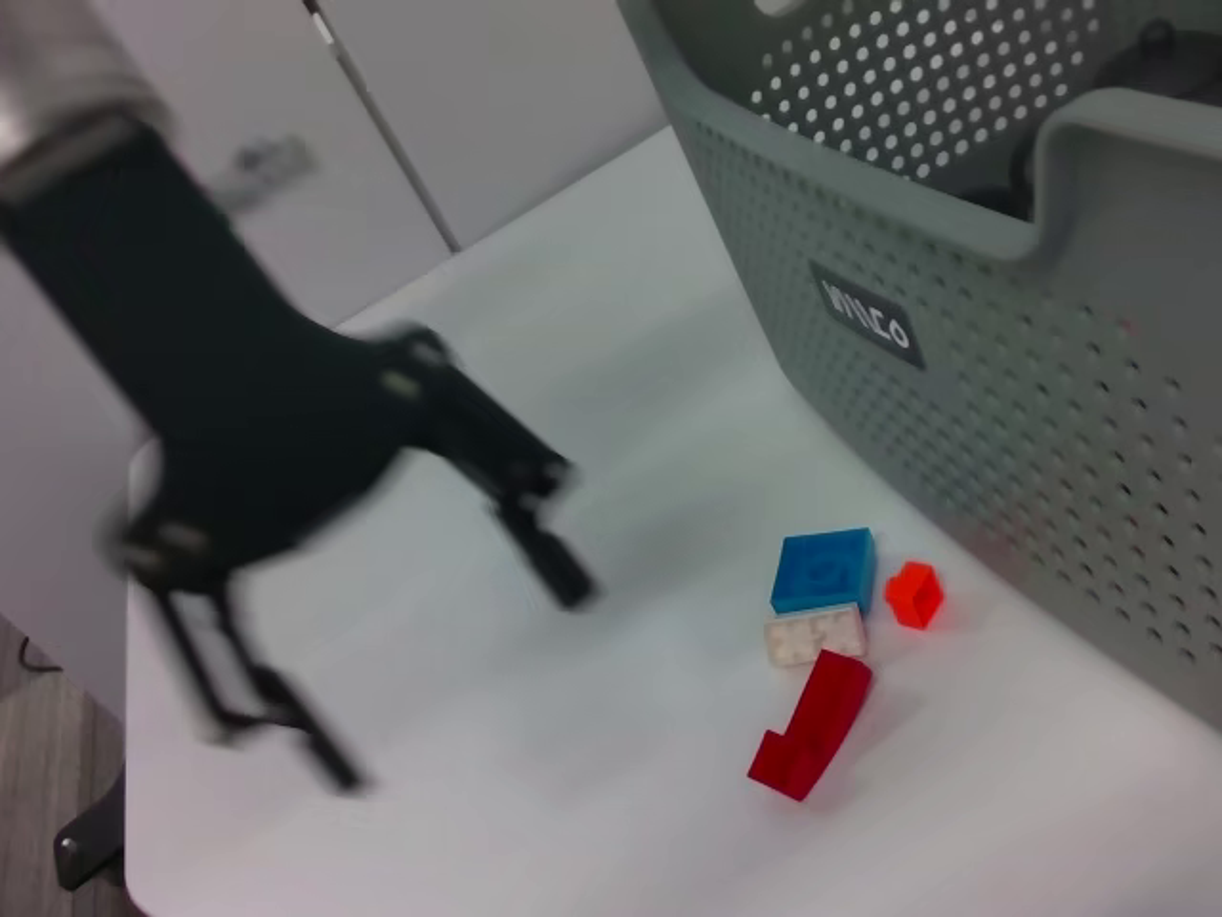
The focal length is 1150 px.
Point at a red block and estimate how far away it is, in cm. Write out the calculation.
Location: (791, 763)
Opposite edges: (771, 787), (856, 660)
Apparent size = sqrt((856 - 771)**2 + (787 - 660)**2) = 153 px
Actual size ~ 4.8 cm
Depth = focal length * actual size / apparent size = 1150 * 4.8 / 153 = 36.1 cm
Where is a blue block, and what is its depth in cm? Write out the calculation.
Location: (825, 572)
Opposite edges: (778, 571), (874, 573)
Apparent size = sqrt((874 - 778)**2 + (573 - 571)**2) = 96 px
Actual size ~ 3.3 cm
Depth = focal length * actual size / apparent size = 1150 * 3.3 / 96 = 39.5 cm
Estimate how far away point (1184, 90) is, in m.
0.449
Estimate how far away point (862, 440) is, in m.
0.418
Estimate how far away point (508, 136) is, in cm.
72.9
